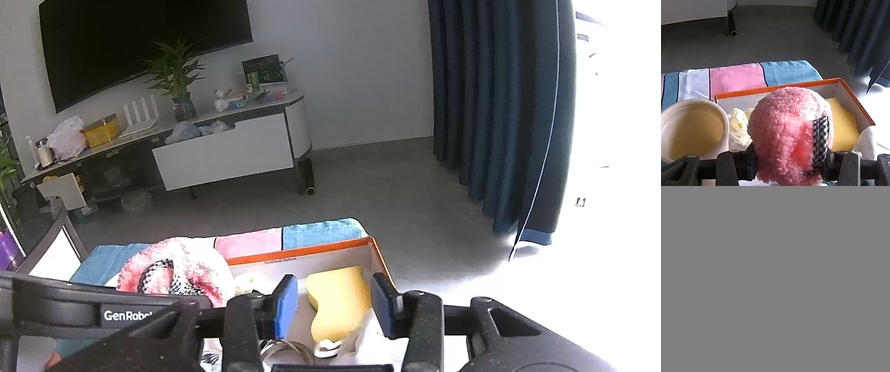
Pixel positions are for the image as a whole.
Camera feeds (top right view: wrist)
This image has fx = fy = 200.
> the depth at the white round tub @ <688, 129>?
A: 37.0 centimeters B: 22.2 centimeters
B
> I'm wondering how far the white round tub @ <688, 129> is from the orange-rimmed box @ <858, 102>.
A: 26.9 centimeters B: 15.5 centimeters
A
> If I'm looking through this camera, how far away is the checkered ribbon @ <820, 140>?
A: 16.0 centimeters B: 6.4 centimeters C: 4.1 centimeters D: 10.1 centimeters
D
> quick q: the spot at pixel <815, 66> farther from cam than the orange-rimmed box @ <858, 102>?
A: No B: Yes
B
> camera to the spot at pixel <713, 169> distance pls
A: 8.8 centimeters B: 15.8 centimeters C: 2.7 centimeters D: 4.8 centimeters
A
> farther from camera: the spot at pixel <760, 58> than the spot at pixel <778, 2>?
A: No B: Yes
A
